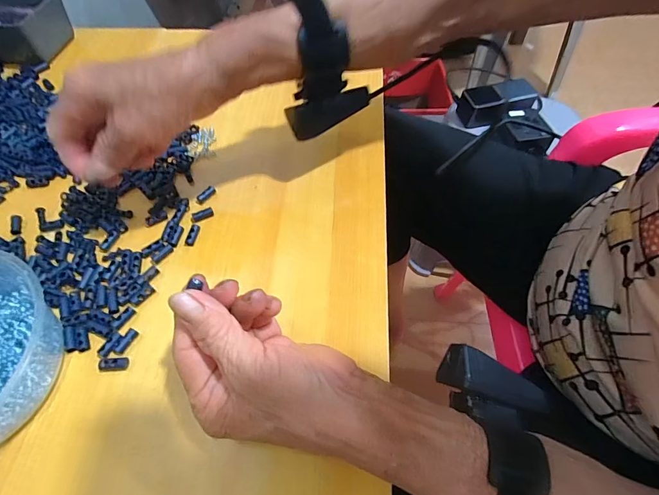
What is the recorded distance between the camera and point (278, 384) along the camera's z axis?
0.179 meters

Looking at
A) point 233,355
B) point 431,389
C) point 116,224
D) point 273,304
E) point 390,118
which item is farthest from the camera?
point 431,389

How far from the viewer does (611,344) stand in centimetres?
27.0

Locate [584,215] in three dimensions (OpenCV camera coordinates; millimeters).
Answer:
(253, -32, 355)

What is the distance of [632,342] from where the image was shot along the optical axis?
0.246 meters

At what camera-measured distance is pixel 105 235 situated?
0.315m

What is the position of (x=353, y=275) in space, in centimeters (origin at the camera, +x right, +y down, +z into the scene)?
(2.0, 2.3, 29.4)

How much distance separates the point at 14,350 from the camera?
0.253 metres

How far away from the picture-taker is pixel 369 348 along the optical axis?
262 millimetres

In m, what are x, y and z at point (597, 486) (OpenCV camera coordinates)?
(0.159, 0.142, 0.213)

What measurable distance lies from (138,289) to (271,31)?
216mm

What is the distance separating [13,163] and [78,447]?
0.289 m

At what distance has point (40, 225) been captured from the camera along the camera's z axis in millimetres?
320

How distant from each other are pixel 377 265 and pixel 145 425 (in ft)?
0.661

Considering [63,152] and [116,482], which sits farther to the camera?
[63,152]

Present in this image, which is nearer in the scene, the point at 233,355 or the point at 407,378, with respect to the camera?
the point at 233,355

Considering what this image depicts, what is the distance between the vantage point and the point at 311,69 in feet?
0.877

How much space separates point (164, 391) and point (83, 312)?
93 mm

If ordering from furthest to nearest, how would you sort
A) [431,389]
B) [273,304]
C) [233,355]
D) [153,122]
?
[431,389]
[153,122]
[273,304]
[233,355]

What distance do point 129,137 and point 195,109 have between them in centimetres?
4.8

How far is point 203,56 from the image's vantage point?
0.784 feet

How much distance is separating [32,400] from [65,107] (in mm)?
194

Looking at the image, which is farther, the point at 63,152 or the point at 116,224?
the point at 116,224
